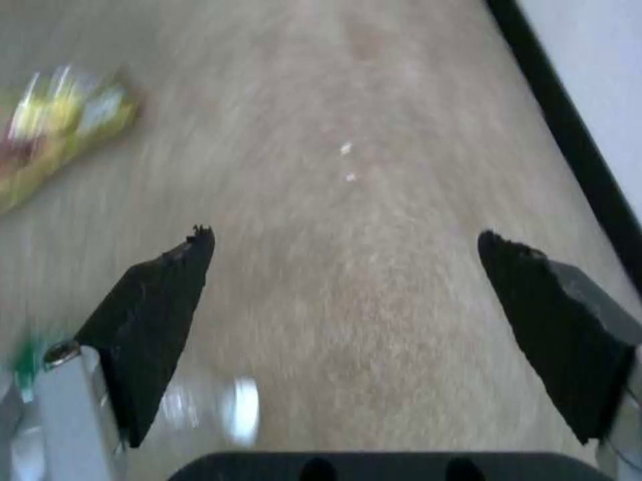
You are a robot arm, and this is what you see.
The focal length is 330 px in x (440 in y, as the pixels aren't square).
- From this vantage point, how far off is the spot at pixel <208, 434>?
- Estimated at 25.5 centimeters.
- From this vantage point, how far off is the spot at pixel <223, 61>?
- Estimated at 36.3 centimeters.
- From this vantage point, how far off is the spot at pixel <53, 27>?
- Estimated at 30.0 centimeters.
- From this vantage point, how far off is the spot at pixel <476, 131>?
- Estimated at 50.9 centimeters.
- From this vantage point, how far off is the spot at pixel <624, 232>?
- Estimated at 57.2 centimeters.
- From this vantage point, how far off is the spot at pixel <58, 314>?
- Estimated at 24.0 centimeters.
